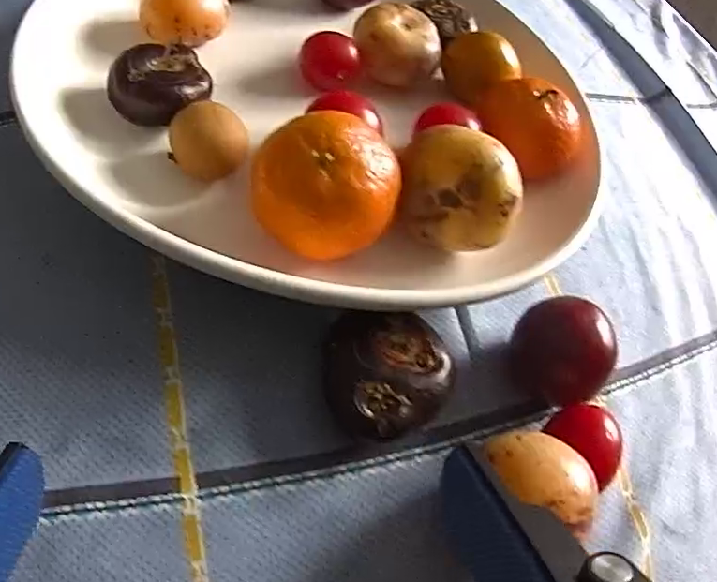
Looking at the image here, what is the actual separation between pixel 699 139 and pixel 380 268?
286 mm

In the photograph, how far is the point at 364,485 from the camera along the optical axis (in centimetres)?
17.1

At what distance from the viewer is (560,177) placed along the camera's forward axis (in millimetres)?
237

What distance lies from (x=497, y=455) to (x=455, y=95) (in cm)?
17.4

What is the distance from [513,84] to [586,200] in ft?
0.185

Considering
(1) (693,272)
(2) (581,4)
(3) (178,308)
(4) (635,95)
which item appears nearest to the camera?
(3) (178,308)

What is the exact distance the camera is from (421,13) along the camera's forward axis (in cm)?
25.1

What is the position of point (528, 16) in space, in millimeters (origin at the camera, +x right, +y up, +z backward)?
(129, 192, -367)

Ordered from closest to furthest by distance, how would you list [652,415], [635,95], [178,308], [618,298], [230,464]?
[230,464], [178,308], [652,415], [618,298], [635,95]

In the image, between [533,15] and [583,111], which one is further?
[533,15]

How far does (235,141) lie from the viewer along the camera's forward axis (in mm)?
189

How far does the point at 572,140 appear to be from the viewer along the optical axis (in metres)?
0.226

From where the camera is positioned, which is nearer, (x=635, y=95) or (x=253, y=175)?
(x=253, y=175)

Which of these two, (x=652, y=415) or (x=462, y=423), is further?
(x=652, y=415)

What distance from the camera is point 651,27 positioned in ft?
1.411

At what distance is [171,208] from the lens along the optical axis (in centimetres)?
18.8

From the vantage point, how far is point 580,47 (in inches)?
14.41

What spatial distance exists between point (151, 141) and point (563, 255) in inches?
6.14

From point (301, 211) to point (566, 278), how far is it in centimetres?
13.2

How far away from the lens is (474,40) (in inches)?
9.70

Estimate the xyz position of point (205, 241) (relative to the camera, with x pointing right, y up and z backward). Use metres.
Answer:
(-0.049, 0.016, -0.182)

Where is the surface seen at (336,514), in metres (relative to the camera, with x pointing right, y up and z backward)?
(-0.005, -0.067, -0.164)

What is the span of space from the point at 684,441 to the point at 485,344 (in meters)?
0.106
